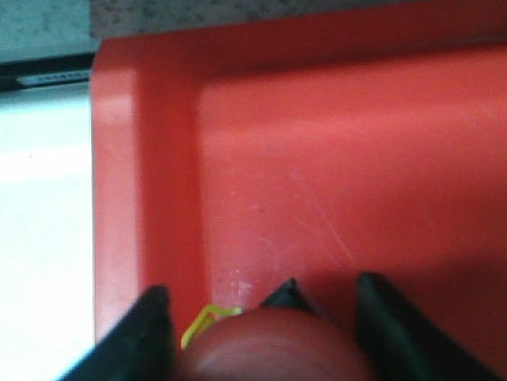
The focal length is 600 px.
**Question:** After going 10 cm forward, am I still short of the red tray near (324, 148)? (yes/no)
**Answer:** no

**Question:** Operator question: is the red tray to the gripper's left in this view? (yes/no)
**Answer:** no

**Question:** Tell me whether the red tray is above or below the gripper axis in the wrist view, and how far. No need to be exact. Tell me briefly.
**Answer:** Should be 1 cm up.

